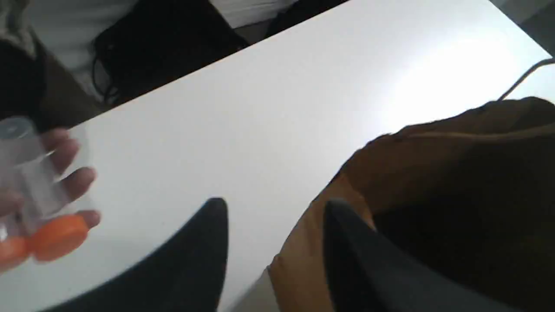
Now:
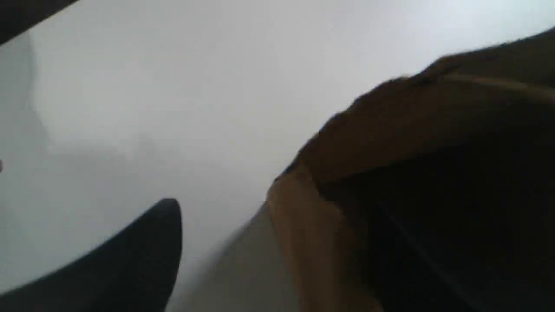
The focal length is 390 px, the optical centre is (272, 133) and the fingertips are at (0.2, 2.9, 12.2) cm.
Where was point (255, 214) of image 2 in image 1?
[260, 277]
